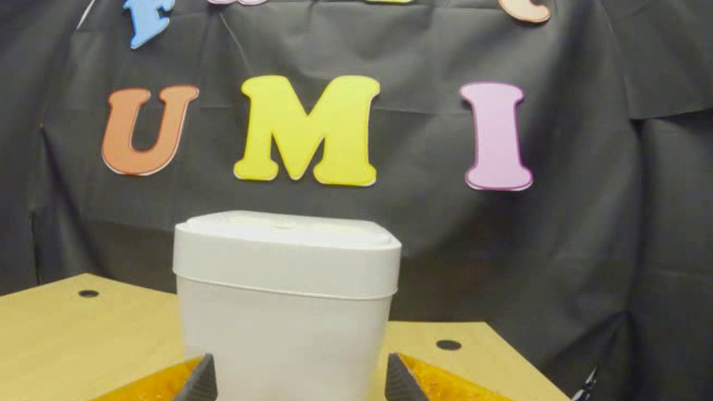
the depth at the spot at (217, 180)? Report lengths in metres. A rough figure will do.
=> 0.79 m.
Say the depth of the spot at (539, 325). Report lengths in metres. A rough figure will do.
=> 0.73 m.
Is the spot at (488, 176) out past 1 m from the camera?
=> Nope.
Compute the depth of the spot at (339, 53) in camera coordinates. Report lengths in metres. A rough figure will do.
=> 0.80 m.
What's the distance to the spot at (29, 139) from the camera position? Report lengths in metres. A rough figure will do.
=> 0.69 m.
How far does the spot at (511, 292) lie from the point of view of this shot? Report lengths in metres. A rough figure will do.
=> 0.75 m.
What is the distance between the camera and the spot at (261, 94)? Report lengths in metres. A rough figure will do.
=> 0.80 m.
